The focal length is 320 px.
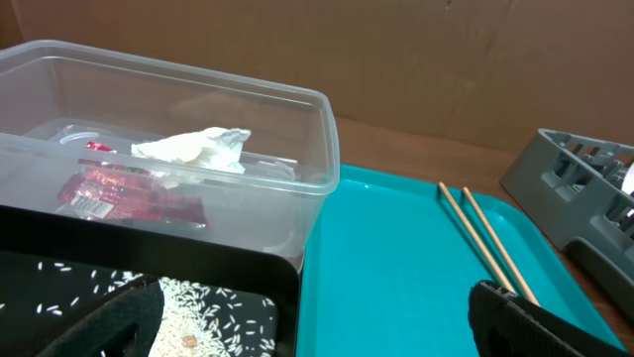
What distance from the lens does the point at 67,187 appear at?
238 mm

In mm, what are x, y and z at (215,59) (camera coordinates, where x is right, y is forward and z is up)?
(-180, 563, 210)

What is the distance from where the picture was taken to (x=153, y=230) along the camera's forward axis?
26.6 centimetres

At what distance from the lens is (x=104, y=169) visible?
224 mm

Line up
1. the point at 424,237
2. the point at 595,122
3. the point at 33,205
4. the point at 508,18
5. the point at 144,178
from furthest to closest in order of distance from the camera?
the point at 595,122 → the point at 508,18 → the point at 424,237 → the point at 33,205 → the point at 144,178

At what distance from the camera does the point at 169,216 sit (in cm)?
25.8

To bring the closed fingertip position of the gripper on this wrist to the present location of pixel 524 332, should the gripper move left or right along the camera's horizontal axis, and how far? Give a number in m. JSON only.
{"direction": "right", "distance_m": 0.048}

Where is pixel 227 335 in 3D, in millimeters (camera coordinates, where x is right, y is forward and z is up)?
(-66, 235, -114)

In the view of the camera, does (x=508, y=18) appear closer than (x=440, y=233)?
No

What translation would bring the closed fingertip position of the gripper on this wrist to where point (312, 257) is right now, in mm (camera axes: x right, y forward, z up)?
(-4, 220, -42)

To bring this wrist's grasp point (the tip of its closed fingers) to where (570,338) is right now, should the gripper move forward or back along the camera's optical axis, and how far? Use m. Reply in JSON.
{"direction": "back", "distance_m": 0.034}

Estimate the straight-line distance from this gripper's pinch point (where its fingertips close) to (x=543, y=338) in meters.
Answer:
0.056

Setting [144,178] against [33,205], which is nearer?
[144,178]

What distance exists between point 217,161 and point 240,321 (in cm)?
15.8

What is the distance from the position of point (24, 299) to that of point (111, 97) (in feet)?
0.785

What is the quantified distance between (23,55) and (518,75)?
0.708 m

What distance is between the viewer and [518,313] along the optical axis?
0.242 feet

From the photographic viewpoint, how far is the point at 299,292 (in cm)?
24.5

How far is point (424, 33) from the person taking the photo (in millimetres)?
536

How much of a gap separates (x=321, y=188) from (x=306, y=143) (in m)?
0.172

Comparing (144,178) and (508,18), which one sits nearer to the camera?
(144,178)

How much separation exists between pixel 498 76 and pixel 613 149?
8.62 inches

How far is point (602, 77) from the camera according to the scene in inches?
22.96

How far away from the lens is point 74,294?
234mm

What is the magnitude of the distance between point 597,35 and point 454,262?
50.3cm

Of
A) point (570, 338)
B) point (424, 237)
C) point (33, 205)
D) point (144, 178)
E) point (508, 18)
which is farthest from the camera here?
point (508, 18)

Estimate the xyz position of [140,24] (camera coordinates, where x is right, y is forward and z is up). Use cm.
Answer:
(-29.7, 53.3, 26.0)
